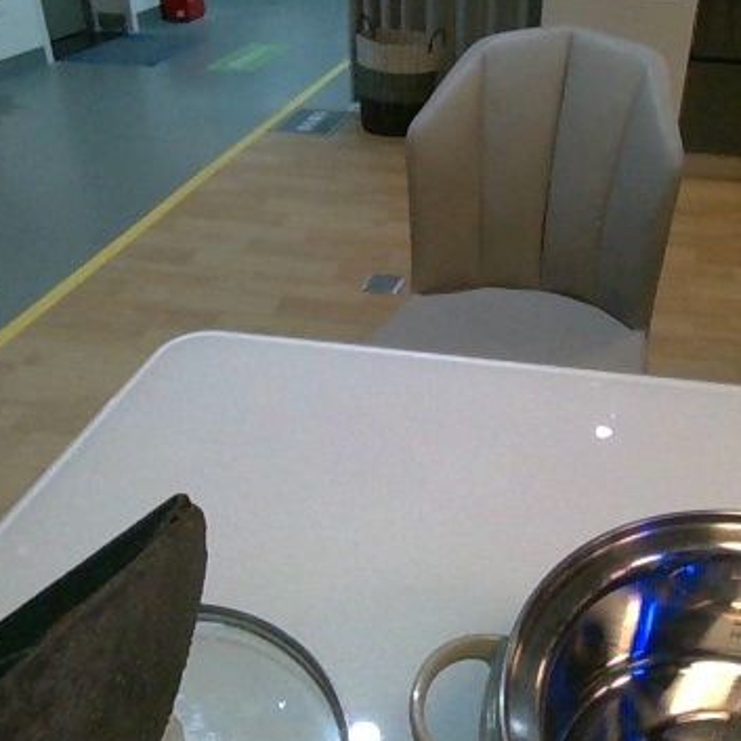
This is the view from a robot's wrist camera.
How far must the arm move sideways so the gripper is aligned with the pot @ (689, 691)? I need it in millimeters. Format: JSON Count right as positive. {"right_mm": 103}
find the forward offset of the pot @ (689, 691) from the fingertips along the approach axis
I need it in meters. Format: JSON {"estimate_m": 0.204}
